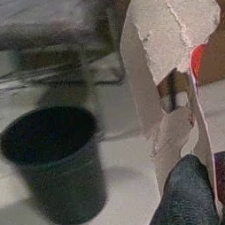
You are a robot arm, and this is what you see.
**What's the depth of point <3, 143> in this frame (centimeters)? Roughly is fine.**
94

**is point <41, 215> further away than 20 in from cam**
Yep.

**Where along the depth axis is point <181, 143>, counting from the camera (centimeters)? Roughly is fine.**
13

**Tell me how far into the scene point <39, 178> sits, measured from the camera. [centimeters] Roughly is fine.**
86

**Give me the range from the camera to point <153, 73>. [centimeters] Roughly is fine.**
13

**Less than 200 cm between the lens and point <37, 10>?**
Yep.

